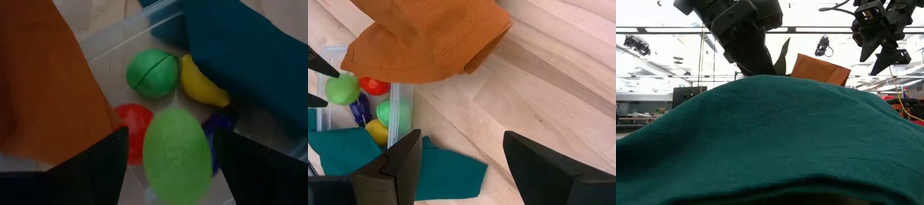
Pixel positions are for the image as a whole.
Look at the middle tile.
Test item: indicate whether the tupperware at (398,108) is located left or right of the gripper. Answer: Left!
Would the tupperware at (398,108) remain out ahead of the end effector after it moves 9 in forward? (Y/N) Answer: N
